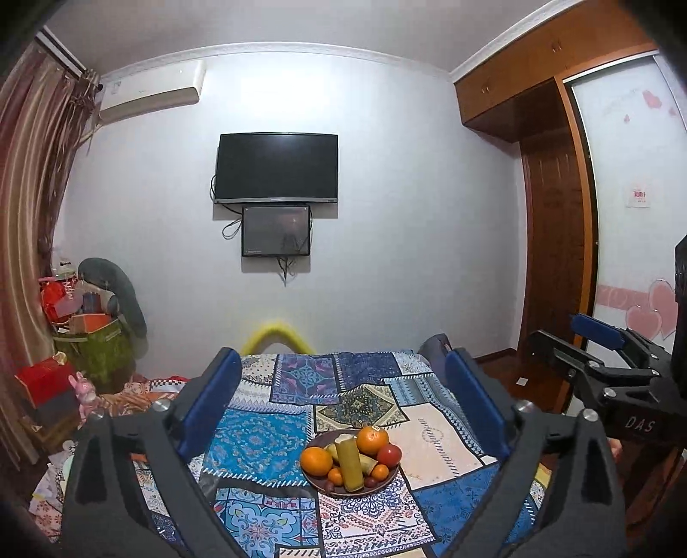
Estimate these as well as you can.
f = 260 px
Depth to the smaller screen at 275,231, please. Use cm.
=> Its depth is about 143.3 cm.
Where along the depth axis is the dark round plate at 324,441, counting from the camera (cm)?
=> The depth is 49.1 cm.
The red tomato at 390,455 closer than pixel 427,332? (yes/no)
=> Yes.
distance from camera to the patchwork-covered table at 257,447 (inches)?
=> Depth: 18.0 in.
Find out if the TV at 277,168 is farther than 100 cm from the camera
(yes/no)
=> Yes.
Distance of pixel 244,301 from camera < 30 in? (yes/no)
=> No.
